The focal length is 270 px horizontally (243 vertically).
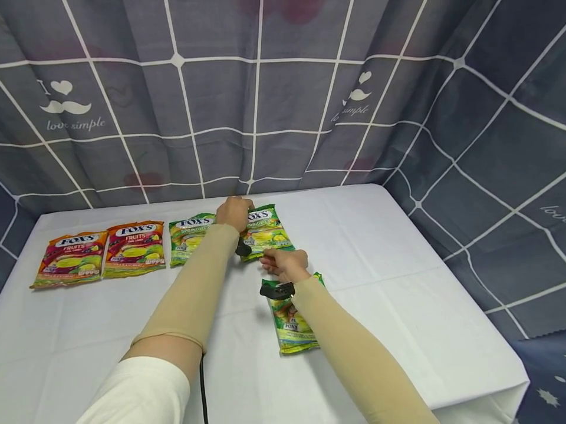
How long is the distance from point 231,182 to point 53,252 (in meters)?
0.466

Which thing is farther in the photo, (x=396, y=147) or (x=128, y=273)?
(x=396, y=147)

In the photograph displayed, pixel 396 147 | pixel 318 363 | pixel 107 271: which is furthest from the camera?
pixel 396 147

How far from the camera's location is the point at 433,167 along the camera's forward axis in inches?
28.13

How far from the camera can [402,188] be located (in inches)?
33.50

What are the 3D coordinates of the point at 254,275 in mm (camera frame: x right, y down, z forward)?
(-67, 161, 622)

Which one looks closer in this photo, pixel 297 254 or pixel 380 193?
pixel 297 254

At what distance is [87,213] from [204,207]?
0.338 metres

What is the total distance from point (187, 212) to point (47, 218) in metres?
0.378

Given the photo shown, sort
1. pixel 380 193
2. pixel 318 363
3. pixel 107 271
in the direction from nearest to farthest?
pixel 318 363 < pixel 107 271 < pixel 380 193

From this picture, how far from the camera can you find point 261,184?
77.9 cm

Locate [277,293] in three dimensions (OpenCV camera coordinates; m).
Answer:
(-0.011, 0.160, 0.482)

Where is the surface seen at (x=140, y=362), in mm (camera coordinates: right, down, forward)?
(-138, 161, 251)

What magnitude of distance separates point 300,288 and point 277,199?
0.387 metres

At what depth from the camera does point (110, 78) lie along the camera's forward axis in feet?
1.547

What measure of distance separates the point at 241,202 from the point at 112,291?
354 mm

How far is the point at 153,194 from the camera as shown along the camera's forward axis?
2.388 ft

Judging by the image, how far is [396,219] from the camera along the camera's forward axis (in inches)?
31.73

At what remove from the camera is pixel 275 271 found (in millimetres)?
630

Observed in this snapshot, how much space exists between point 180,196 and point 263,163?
10.56 inches

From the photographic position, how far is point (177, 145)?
611 mm

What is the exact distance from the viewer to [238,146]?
2.161ft
